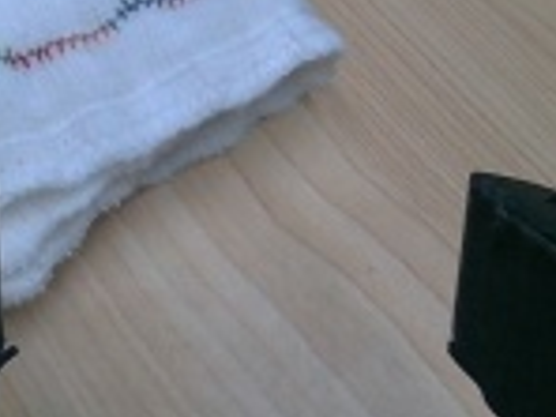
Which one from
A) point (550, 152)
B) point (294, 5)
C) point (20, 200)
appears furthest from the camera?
point (550, 152)

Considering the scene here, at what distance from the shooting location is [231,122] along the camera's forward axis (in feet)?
0.62

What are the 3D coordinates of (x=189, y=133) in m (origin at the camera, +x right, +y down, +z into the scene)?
(-0.019, -0.016, 0.176)

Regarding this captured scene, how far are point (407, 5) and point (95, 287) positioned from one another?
0.13 m

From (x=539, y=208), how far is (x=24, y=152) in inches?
3.93

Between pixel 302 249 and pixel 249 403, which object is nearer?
pixel 249 403

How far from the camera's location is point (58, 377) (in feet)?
0.52

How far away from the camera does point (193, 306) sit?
17.3 cm

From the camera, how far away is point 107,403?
158 mm

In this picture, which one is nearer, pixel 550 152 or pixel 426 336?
pixel 426 336

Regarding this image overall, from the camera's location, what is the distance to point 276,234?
0.619 ft

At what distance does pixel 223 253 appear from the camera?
0.18 metres

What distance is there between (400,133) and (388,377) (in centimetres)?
6.5

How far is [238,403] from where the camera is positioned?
0.17 metres

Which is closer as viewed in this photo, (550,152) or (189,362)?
(189,362)

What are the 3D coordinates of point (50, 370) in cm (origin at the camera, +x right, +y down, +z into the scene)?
(-4.5, 3.2, 15.7)

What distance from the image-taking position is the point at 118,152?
0.533 feet

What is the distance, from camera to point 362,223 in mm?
198

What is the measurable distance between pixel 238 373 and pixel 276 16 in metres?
0.08

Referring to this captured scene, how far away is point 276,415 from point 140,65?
0.08 meters

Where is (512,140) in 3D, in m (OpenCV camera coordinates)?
(0.061, -0.018, 0.226)

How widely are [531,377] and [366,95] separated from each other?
5.30 inches

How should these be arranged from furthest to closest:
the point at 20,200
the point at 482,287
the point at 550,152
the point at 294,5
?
the point at 550,152 → the point at 294,5 → the point at 20,200 → the point at 482,287
